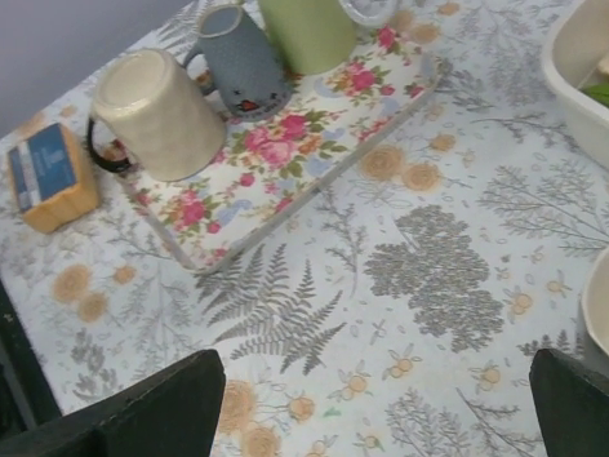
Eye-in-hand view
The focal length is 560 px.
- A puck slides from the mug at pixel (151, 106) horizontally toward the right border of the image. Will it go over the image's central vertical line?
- Yes.
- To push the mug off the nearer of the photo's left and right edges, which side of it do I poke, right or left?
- Right.
